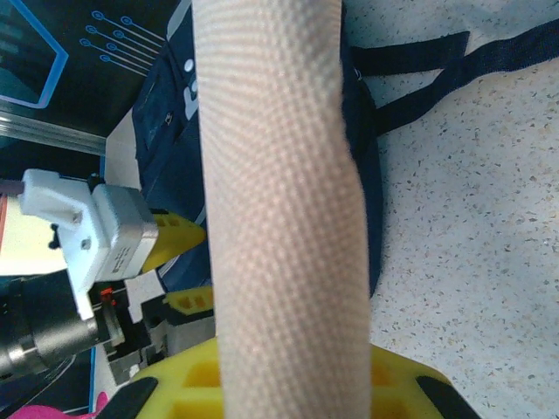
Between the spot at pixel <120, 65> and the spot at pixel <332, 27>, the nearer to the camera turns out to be the spot at pixel <332, 27>.
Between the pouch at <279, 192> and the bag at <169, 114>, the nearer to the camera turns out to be the pouch.
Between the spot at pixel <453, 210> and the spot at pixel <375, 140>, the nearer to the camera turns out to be the spot at pixel <453, 210>.
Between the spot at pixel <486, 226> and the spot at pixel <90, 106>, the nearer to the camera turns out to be the spot at pixel <486, 226>.
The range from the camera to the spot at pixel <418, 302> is 24.1 cm.
